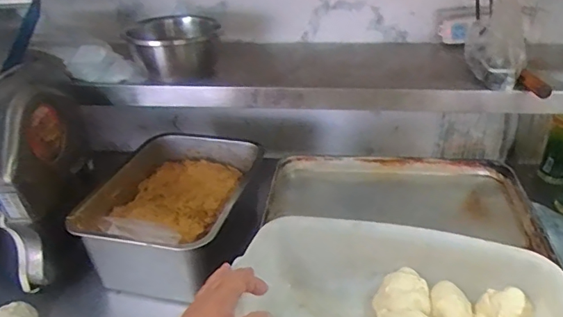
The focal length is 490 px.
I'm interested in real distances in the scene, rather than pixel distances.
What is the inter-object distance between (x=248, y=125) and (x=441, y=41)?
0.520 metres

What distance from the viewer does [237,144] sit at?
1.048m

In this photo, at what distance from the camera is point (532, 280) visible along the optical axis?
54.2 centimetres

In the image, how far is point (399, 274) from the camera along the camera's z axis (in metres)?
0.591

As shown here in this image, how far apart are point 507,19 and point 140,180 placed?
75.1 centimetres

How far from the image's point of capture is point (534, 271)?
0.539m

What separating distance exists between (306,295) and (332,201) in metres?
0.225

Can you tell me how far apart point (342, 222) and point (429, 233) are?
106mm

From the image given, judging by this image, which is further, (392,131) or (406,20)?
(392,131)

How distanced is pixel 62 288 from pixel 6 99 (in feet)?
1.098

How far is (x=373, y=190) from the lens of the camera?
34.05 inches

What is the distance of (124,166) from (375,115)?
0.617 m

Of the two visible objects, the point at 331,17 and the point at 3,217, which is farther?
the point at 331,17

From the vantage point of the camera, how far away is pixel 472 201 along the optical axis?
2.644 feet

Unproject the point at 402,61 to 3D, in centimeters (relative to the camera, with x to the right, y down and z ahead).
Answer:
(26.6, -21.2, 106.7)

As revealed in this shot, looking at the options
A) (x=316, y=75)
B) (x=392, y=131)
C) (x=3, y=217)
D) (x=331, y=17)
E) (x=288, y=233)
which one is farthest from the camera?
(x=392, y=131)

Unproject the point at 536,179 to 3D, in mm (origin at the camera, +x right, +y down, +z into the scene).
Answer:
(613, 49, 1161)

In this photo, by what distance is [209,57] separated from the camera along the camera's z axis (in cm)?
96.7

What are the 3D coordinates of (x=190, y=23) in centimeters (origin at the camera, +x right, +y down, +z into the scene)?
(-19.0, -28.3, 103.1)

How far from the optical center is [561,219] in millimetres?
1024

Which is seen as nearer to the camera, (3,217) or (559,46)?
(3,217)

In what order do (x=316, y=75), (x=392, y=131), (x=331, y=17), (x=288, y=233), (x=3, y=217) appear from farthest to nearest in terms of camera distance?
(x=392, y=131) > (x=331, y=17) > (x=316, y=75) > (x=3, y=217) > (x=288, y=233)

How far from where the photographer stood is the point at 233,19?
3.507 feet
